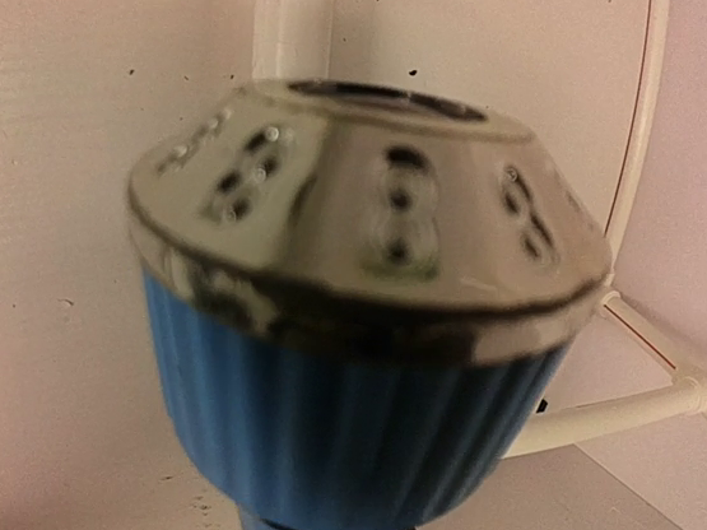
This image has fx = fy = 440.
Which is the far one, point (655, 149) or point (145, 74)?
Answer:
point (655, 149)
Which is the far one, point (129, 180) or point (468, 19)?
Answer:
point (468, 19)
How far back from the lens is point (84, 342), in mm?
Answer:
145 millimetres
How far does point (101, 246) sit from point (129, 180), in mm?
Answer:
26 millimetres
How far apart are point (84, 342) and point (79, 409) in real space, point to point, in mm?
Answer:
35 millimetres
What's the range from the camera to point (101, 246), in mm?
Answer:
136 millimetres
